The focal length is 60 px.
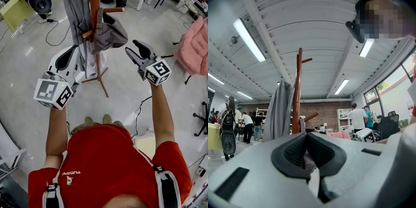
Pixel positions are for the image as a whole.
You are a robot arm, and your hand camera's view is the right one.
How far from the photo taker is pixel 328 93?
3439mm

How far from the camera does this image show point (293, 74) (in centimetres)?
213.1

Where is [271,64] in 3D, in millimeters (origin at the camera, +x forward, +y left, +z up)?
(1538, 1306, 1284)

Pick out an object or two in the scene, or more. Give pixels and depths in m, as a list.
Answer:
- pole [296,94]: 0.292 m

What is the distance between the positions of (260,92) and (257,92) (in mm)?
222

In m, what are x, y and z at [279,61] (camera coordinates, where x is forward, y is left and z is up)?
(1.419, 0.916, 1.237)

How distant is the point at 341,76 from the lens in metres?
2.267

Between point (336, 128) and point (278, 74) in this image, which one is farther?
point (336, 128)

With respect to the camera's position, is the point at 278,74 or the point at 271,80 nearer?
the point at 278,74

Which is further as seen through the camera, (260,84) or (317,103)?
(317,103)

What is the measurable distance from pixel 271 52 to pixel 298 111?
5.865 ft

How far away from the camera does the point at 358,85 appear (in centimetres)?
277.0

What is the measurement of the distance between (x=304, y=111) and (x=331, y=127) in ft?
6.434

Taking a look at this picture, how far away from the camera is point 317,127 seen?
3.302 metres

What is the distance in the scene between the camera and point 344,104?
13.041 feet

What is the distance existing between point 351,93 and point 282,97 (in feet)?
14.291

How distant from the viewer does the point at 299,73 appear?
1.082ft

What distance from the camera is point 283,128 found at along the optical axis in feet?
0.775
